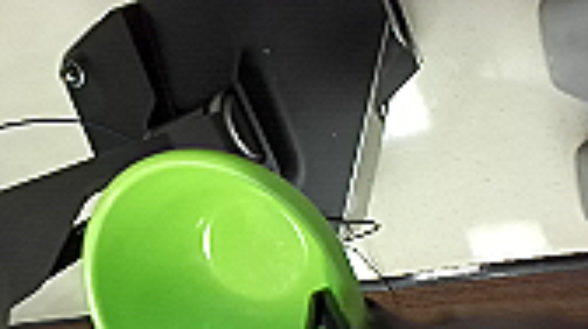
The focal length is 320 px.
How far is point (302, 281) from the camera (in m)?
0.167
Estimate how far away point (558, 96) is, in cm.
63.2
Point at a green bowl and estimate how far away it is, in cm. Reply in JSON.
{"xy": [222, 250], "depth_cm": 18.0}
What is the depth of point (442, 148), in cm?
73.5
